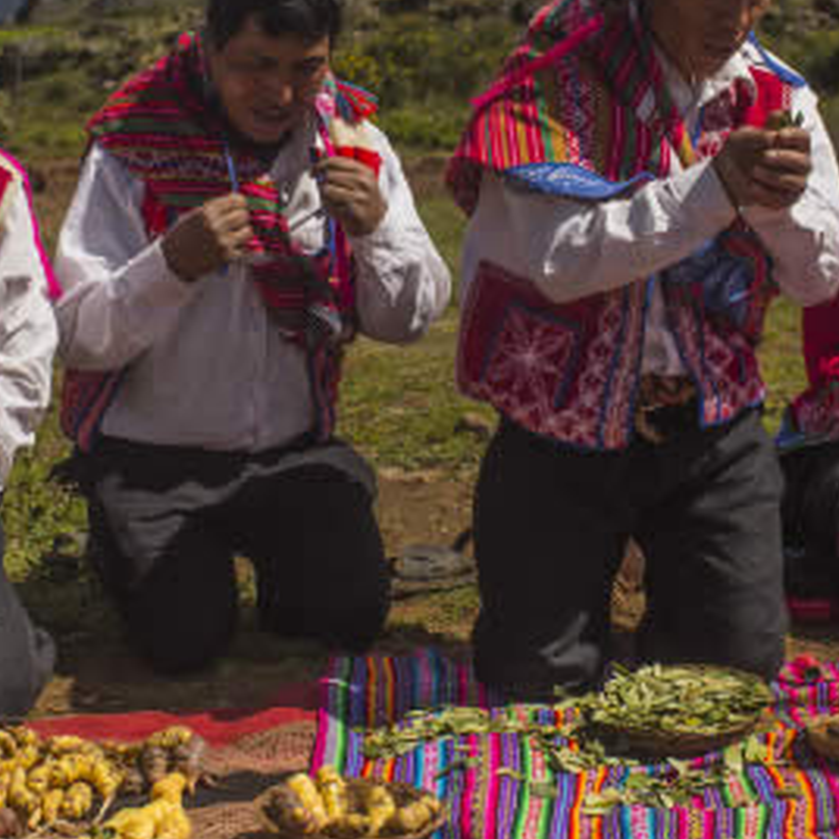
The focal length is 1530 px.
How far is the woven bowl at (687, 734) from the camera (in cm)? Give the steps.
Opposite edges: (583, 729), (764, 721)
True span ≈ 35.8 cm
Span in the image = √((764 − 583)² + (729 − 721)²) = 181 px
Depth = focal length × true span / span in the image = 1530 × 35.8 / 181 = 302.6 cm
